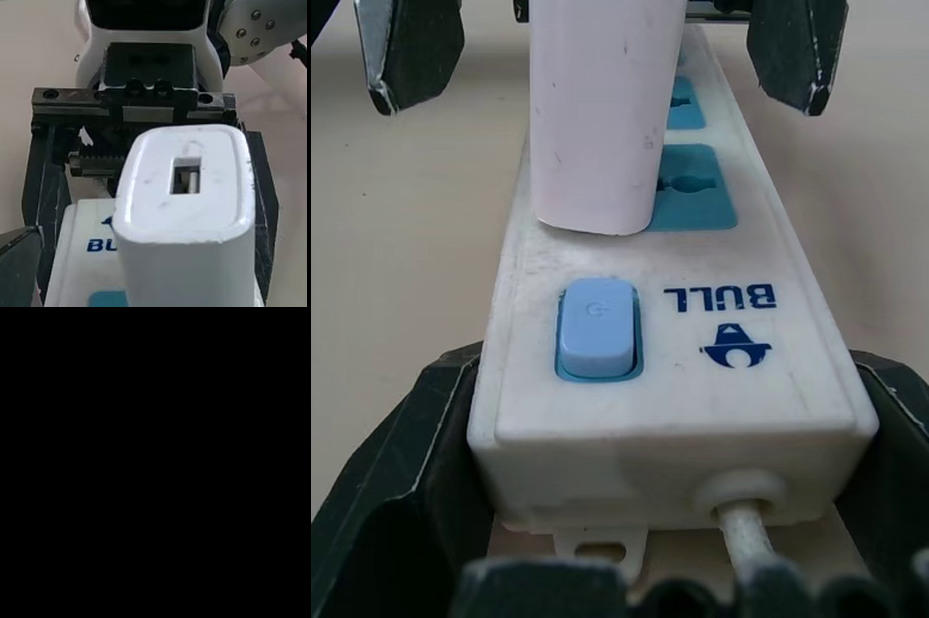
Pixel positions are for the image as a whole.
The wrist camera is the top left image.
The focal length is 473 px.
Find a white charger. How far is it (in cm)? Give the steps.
Location: (188, 265)
Edge pixels: (123, 270), (254, 270)
Size in the image = 254 - 123 = 131 px
True size ≈ 2.3 cm
Distance from the camera = focal length × true size / size in the image = 473 × 2.3 / 131 = 8.3 cm
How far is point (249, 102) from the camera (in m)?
0.322
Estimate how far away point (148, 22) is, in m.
0.170
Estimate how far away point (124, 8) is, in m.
0.164
